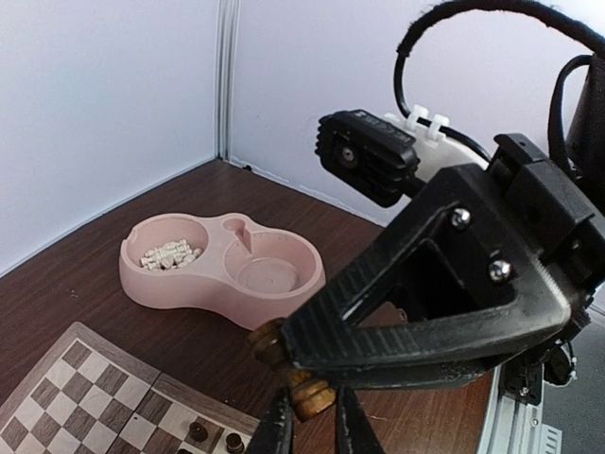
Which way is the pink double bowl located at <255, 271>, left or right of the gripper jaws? left
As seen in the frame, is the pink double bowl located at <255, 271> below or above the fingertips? above
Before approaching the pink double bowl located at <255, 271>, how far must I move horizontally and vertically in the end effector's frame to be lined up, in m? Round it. 0.08 left, then 0.15 down
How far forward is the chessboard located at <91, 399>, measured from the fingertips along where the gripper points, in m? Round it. 0.09
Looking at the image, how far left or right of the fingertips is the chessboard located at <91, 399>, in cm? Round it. 23 left
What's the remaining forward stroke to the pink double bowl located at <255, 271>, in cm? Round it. 33
